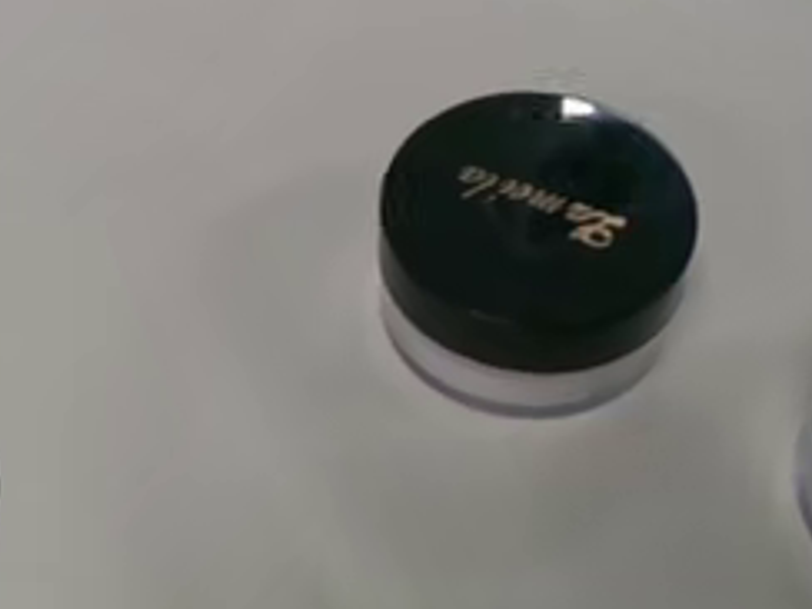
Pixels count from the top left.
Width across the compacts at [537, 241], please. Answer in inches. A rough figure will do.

2 in

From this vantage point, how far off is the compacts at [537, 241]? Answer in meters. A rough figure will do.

0.22 m

